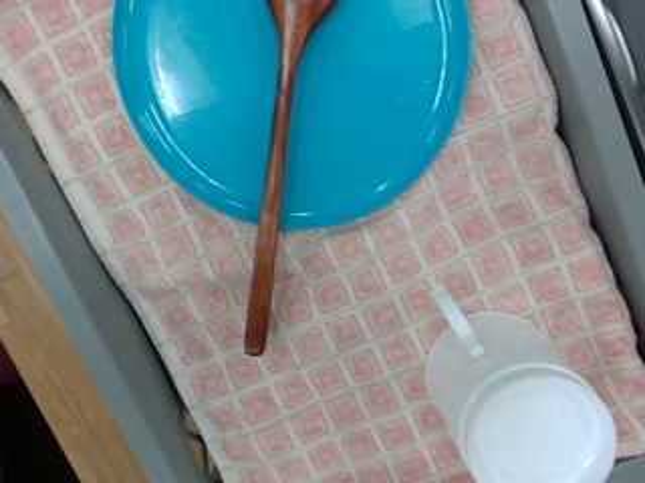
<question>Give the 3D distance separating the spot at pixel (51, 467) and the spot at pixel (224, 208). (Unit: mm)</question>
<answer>about 1084 millimeters</answer>
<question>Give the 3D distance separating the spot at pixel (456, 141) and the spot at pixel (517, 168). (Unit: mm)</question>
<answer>about 38 millimeters</answer>
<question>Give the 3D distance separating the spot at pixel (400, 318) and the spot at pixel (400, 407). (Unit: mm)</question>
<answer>about 54 millimeters</answer>
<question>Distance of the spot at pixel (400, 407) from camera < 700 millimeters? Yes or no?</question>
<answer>yes</answer>
